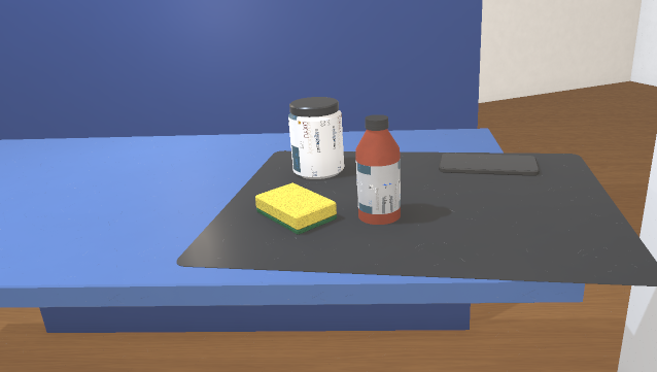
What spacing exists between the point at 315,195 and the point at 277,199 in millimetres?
52

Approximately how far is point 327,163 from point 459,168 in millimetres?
214

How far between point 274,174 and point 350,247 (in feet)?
0.95

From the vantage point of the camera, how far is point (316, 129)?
0.82 m

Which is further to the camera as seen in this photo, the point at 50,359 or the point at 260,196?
the point at 50,359

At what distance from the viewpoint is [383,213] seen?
68.9cm

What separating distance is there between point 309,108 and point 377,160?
198 millimetres

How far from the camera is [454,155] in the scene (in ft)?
2.96

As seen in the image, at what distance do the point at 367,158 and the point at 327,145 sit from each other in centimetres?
18.1

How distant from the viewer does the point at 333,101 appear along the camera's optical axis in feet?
2.77

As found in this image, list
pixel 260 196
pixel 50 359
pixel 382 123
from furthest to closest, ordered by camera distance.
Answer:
1. pixel 50 359
2. pixel 260 196
3. pixel 382 123

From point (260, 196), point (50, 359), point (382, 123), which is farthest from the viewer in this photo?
point (50, 359)

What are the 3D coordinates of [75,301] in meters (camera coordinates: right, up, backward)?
(-0.282, -0.129, -0.619)

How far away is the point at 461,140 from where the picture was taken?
100.2 centimetres

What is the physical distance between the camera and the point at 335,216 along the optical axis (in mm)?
716

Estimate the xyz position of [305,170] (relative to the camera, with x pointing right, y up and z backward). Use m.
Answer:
(-0.037, 0.025, -0.853)

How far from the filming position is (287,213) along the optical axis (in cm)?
68.9

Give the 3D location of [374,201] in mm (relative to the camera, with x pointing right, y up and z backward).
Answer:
(59, -20, -683)

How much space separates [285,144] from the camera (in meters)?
1.04

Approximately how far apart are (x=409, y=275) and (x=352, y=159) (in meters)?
0.39

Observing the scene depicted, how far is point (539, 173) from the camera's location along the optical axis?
81.7cm
